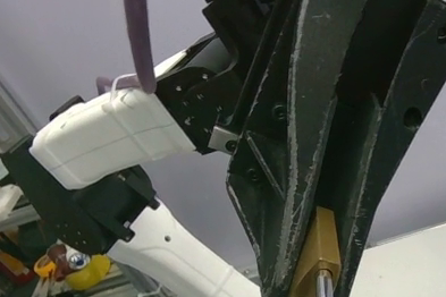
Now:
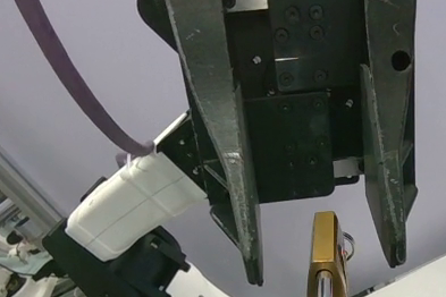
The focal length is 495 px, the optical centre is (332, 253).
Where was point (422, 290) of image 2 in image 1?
[404, 260]
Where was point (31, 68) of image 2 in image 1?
out of view
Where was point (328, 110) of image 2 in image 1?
moved
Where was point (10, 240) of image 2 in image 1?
out of view
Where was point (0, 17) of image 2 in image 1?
out of view
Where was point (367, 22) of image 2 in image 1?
moved
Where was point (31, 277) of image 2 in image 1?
out of view
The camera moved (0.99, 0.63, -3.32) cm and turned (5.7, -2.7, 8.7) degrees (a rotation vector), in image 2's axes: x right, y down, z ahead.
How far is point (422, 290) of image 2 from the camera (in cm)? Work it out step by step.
Same point in image 1: (404, 260)
Lens distortion: small
With the camera's turn undone = (404, 260) rotated by (-5.7, 2.7, -8.7) degrees = (432, 297)
Parallax in x = 432 − 422 = 10 px
Pixels from centre = 432 − 332 = 100 px
Depth = (focal length × move right − pixels from centre × move ahead) ÷ parallax = (495 × 0.99 − 100 × (-3.32)) ÷ 10 = (490.05 − (-332)) ÷ 10 = 822.05 ÷ 10 = 82.2 cm
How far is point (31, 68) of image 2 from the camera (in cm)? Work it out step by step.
Same point in image 1: out of view, so can't triangulate
Depth by eye ≈ 60.2 cm
